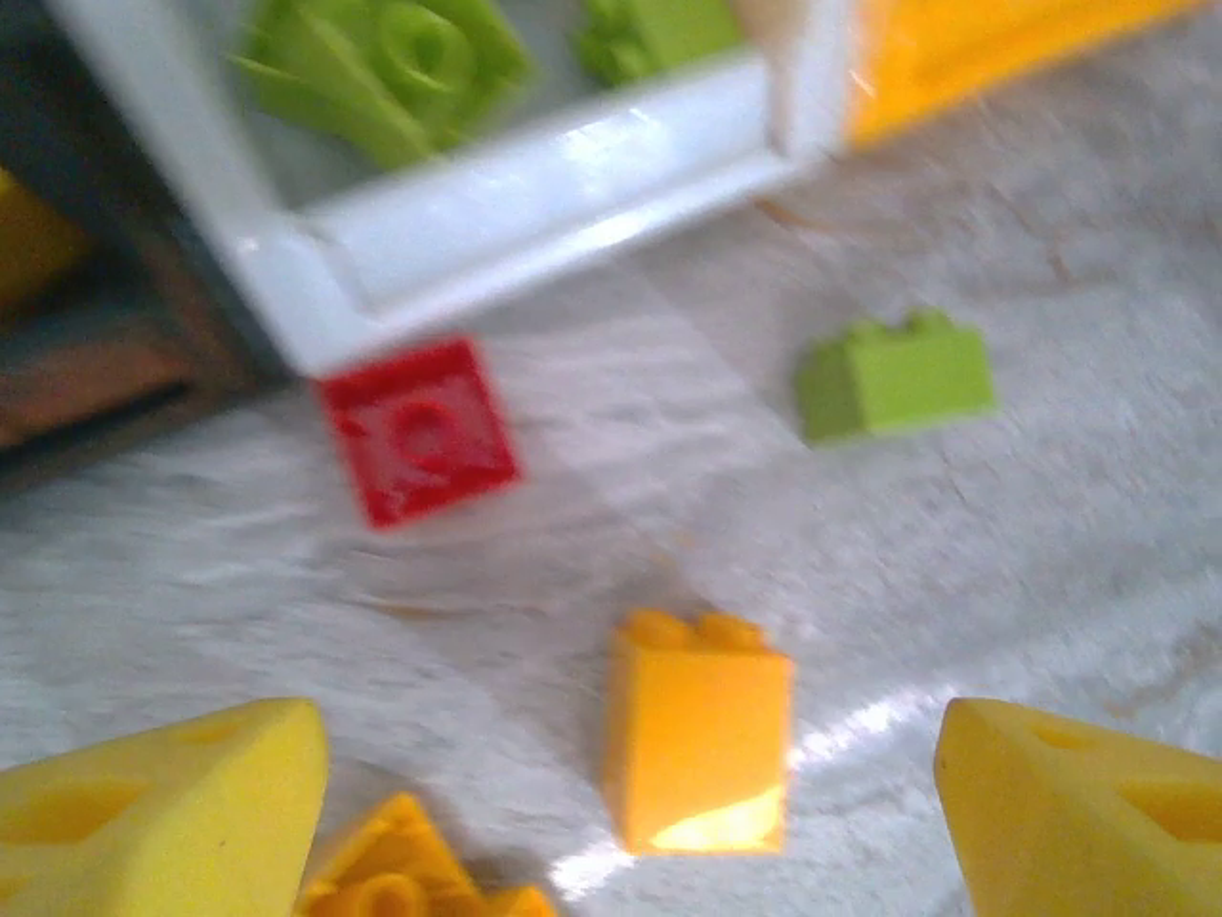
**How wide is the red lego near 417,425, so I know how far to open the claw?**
3.1 cm

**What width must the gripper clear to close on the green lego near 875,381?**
2.4 cm

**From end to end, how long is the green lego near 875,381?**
4.2 cm

